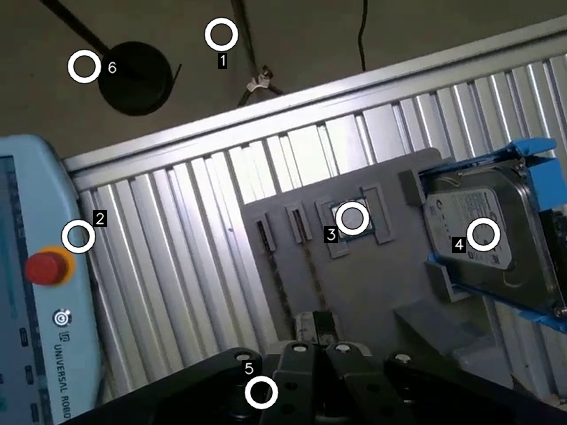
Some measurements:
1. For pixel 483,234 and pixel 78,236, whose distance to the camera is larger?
pixel 78,236
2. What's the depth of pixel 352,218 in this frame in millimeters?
336
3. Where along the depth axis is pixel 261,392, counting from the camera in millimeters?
103
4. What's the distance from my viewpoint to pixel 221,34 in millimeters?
1163
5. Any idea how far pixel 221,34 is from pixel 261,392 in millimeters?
1265
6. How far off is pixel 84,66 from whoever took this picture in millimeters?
1169
